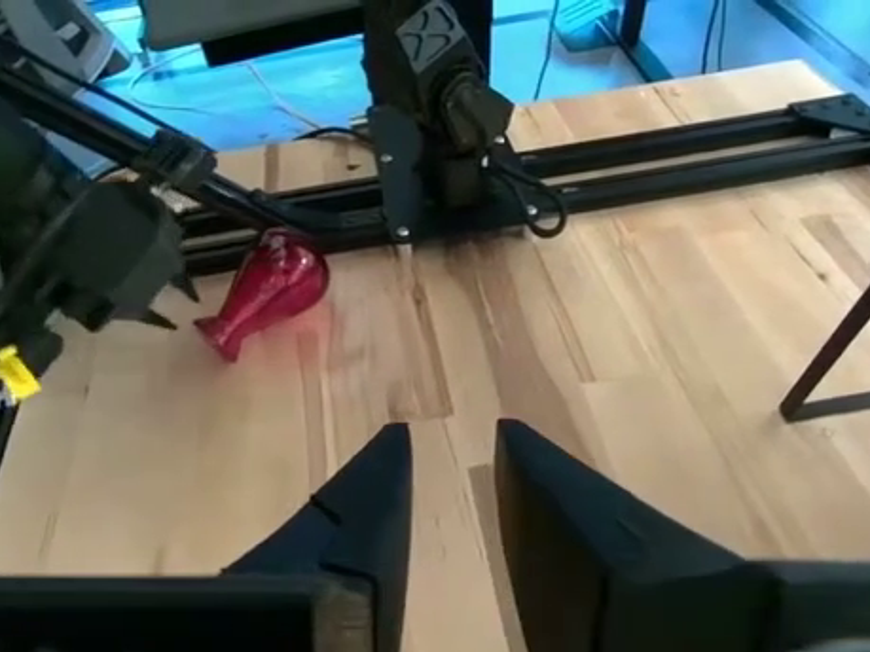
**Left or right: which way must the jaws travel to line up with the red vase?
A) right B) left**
B) left

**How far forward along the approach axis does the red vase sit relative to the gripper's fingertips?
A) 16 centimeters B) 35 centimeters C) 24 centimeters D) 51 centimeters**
B) 35 centimeters

